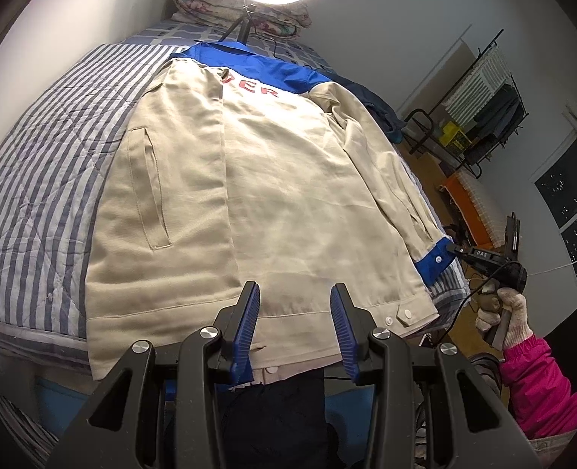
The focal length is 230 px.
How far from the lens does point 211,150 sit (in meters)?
0.282

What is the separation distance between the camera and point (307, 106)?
0.503m

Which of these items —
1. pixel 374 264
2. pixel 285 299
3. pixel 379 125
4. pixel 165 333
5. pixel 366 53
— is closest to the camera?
pixel 165 333

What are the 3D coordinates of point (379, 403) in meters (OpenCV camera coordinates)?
(0.025, 0.048, 0.049)

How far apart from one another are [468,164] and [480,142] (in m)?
0.382

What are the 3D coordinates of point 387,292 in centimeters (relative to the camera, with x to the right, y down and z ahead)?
(13.4, 7.9, 29.0)

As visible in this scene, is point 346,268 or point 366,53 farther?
point 366,53

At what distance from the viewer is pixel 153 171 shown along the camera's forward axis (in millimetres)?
216

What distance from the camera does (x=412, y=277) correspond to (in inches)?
12.60

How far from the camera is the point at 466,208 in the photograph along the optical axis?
1.543 metres

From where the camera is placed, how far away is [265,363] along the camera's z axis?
182mm

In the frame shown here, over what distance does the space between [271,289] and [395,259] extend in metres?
0.210

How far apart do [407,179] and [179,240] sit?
1.657ft

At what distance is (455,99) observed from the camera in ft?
5.251

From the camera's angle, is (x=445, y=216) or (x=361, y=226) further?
(x=445, y=216)

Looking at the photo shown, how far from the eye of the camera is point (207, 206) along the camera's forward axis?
0.236 metres

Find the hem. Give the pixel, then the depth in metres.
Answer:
[285, 337], 0.203 metres

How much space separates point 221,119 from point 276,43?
45.58 inches
